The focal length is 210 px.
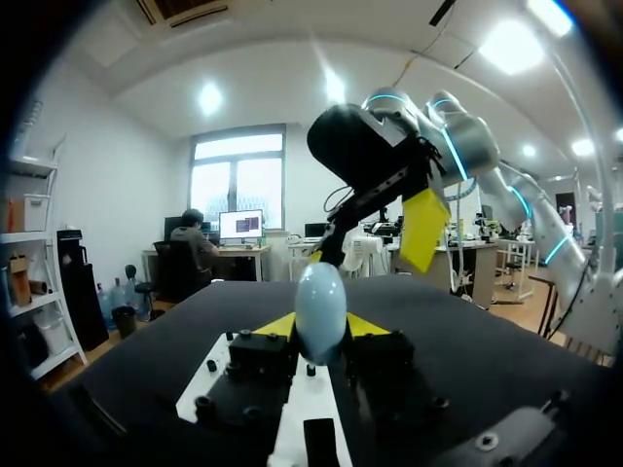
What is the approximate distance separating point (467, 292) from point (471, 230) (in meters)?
1.920

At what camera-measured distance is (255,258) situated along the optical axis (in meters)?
1.959

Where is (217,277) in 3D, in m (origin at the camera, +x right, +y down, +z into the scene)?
(-1.046, 0.407, 1.872)

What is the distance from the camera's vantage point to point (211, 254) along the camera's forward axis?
70.48 inches

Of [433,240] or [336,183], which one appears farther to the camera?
[336,183]

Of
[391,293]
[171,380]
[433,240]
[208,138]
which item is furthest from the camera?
[208,138]

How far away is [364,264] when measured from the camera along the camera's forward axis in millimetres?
1188

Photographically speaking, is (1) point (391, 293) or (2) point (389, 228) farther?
(2) point (389, 228)

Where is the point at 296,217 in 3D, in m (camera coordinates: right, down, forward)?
(-0.327, -0.276, 2.765)

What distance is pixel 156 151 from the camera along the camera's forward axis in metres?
2.022

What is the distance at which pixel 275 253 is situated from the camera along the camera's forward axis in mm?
2657

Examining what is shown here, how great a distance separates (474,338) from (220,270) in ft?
7.094

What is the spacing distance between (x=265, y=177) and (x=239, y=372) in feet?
9.847

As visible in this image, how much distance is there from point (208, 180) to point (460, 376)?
3425mm

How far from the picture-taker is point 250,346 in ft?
0.229

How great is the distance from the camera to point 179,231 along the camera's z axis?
1.661 m

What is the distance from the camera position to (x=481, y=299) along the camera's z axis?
145.3 cm

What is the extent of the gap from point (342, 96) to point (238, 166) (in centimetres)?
180.3

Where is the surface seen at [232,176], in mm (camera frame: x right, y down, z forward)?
(-1330, -923, 2791)

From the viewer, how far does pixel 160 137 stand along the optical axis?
205.1 centimetres

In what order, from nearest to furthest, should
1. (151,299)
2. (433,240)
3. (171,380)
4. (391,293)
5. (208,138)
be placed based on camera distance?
1. (433,240)
2. (171,380)
3. (391,293)
4. (151,299)
5. (208,138)

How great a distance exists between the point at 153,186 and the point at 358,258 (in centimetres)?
280.7

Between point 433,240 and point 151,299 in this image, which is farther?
point 151,299
